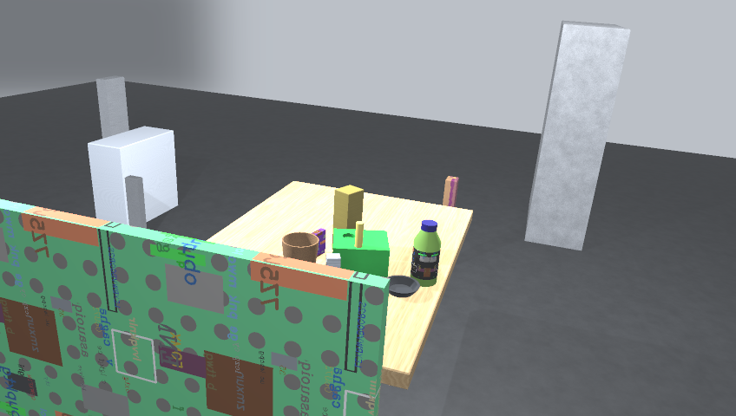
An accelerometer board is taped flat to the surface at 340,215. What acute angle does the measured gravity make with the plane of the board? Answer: 0 deg
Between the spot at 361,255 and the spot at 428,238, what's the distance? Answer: 12.9 cm
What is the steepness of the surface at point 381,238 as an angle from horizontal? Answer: 0 deg
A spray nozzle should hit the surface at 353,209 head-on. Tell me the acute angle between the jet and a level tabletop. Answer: 0 deg
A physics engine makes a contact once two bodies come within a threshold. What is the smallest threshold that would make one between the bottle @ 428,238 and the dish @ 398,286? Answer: 0.6 cm
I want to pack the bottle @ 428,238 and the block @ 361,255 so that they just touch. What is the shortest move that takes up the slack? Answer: 4.5 cm
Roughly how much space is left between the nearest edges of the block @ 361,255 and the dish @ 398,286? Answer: 0.6 cm
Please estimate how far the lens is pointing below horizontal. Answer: 21 deg
